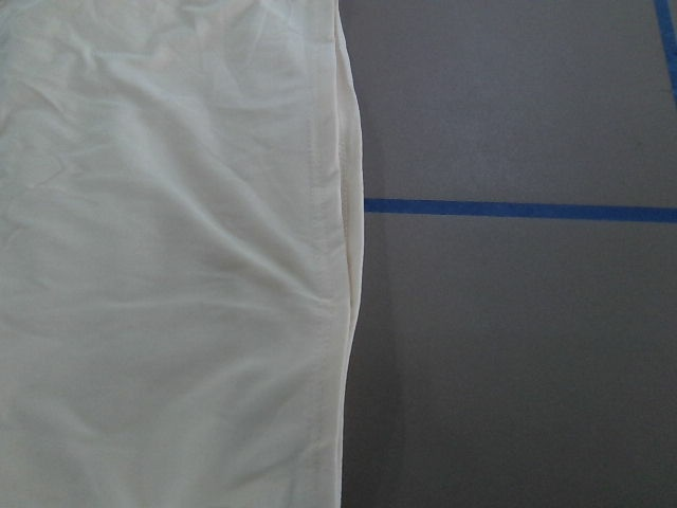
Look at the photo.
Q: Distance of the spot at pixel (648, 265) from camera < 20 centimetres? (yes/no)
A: No.
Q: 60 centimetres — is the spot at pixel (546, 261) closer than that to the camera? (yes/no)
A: Yes.
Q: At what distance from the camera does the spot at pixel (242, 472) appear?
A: ~25.7 centimetres.
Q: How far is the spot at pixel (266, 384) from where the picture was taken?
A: ~27.2 centimetres.
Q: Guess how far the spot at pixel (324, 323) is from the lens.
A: ~27.9 centimetres.
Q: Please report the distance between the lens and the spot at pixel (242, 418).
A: ~26.6 centimetres.
